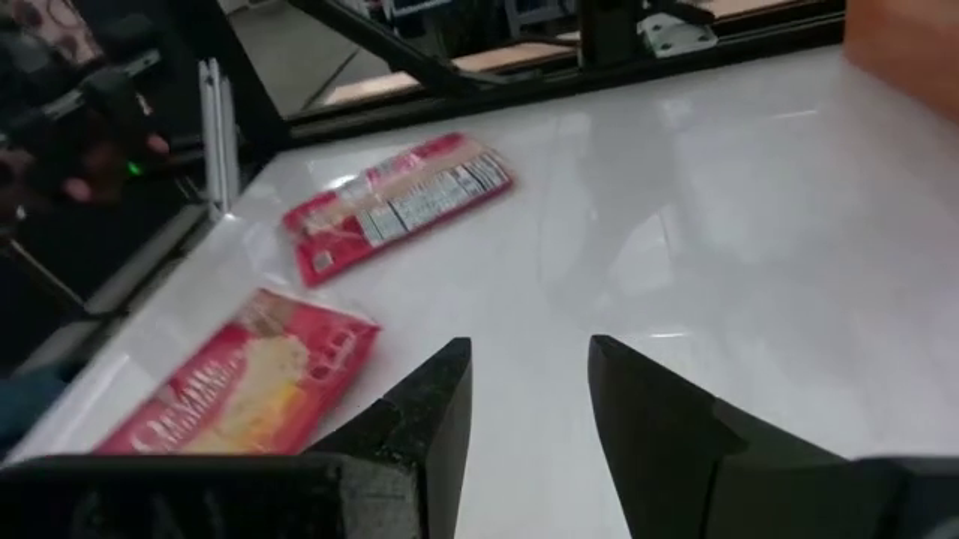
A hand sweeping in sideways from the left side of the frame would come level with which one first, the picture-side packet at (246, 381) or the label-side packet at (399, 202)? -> the picture-side packet
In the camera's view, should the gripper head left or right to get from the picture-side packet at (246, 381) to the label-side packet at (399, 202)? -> right
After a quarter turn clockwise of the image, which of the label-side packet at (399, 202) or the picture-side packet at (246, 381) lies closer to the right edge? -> the label-side packet
